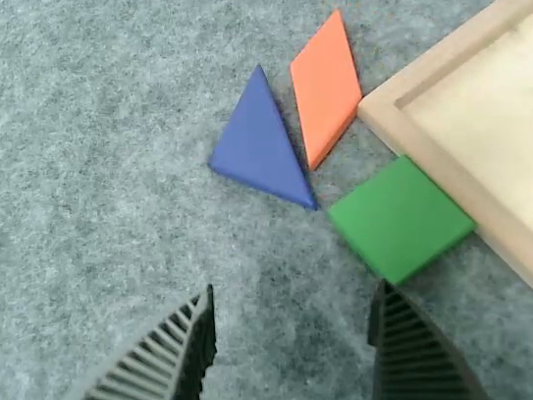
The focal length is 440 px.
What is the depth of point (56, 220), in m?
0.190
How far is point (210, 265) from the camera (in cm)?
17.1
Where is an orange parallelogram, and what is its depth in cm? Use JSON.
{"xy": [326, 86], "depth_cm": 17.5}
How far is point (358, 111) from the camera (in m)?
0.172
